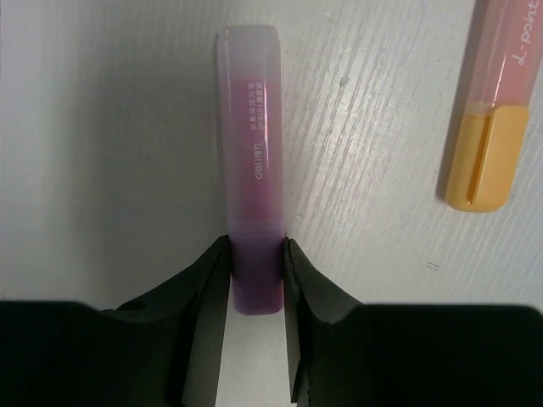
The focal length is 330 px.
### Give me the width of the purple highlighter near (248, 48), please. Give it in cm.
2

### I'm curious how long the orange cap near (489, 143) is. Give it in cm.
4

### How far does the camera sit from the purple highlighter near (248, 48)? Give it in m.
0.12

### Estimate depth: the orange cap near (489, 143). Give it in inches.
5

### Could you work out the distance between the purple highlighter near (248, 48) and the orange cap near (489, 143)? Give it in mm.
98

